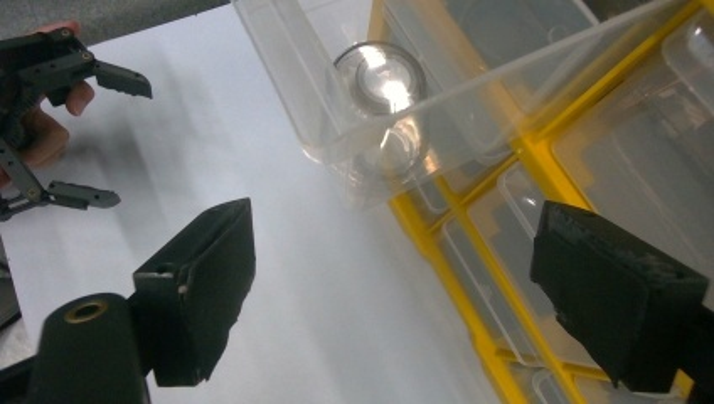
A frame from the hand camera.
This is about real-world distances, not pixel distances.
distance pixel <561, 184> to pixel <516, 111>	6.4 centimeters
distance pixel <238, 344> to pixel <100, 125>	27.2 centimeters
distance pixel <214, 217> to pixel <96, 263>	34.1 centimeters
